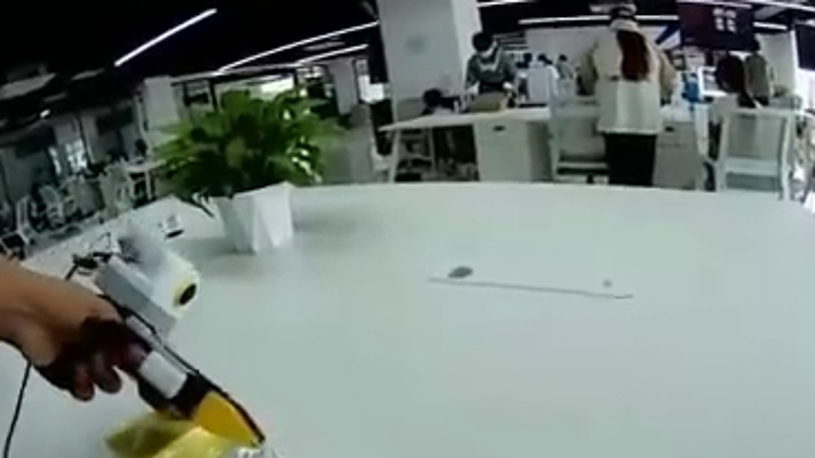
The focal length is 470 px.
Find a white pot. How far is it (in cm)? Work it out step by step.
Position in the image: (255, 220)
Edges: (224, 229), (291, 212)
Size in pixels = sqrt((291 - 224)^2 + (229 - 212)^2) = 69 px
Actual size ≈ 14.0 cm
Depth = focal length * actual size / size in pixels = 470 * 14.0 / 69 = 95.4 cm
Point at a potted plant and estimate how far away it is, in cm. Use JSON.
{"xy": [240, 155], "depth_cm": 78.1}
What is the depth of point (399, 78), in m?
5.689
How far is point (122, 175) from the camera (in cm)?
532.0
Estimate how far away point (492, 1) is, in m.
5.640
